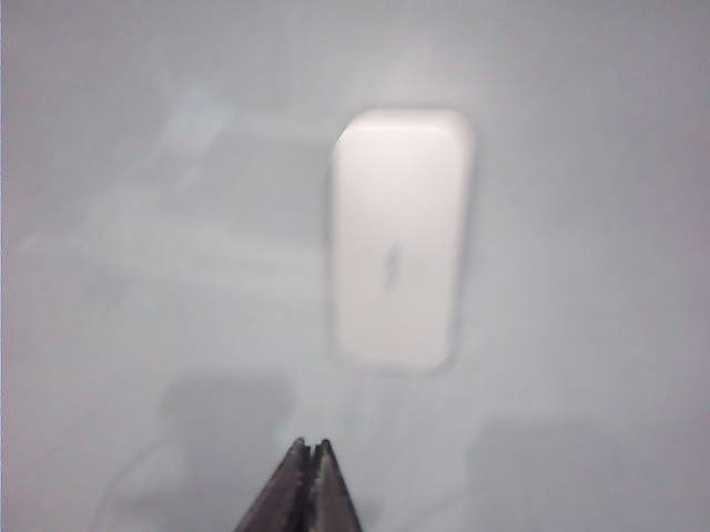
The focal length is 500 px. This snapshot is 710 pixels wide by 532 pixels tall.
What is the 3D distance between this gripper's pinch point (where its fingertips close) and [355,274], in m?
0.179

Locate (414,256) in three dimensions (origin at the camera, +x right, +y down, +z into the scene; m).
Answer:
(0.028, -0.004, 0.264)

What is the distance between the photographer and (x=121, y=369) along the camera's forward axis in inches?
12.61

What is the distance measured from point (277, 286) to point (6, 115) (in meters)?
0.168

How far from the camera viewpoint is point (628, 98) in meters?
0.231

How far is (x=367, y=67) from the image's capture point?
23.8cm

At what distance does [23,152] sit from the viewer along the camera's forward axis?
273 mm

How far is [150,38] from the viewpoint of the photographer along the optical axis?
0.243 metres

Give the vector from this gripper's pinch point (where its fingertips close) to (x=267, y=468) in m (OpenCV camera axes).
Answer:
(-0.053, 0.097, 0.237)

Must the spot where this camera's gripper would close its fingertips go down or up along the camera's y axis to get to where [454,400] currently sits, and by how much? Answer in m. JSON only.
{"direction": "down", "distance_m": 0.044}

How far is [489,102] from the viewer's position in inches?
9.42

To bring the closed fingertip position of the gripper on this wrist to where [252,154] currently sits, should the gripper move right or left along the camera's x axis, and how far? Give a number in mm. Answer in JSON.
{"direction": "left", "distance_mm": 47}

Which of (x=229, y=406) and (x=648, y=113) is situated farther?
(x=229, y=406)

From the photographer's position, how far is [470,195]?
0.842 feet

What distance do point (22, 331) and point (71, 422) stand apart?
7.0cm

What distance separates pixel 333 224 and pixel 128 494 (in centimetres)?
25.5

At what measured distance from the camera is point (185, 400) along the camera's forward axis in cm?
32.3

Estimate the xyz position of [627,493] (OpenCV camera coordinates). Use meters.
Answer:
(0.159, 0.138, 0.303)

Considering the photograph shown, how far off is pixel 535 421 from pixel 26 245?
31.6cm

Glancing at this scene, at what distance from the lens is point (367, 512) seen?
334mm

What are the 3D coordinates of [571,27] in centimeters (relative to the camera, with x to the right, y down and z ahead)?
(9.2, -10.4, 22.1)

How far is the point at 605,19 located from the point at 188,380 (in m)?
0.296

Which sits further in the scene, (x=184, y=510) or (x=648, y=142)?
(x=184, y=510)

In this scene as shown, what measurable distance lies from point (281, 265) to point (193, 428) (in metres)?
0.133

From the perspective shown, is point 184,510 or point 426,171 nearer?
point 426,171
